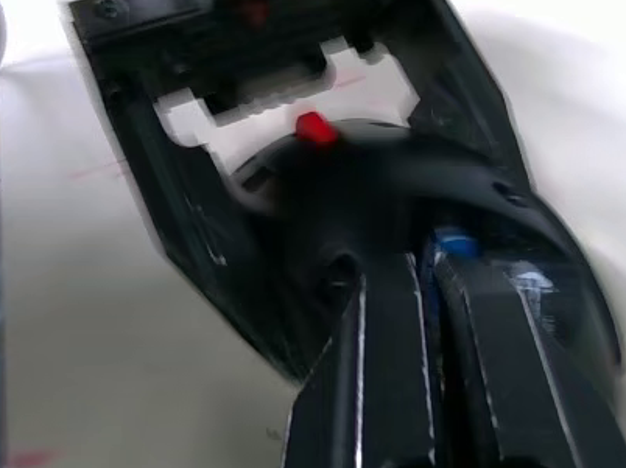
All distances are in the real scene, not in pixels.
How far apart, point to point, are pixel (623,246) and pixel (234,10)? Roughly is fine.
0.09 meters.
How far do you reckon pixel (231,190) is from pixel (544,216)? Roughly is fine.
0.06 meters.
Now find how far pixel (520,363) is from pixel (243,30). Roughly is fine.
0.09 meters.
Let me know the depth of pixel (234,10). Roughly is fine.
0.12 meters.
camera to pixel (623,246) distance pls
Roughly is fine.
0.13 meters.
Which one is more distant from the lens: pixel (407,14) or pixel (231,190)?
Pixel (407,14).
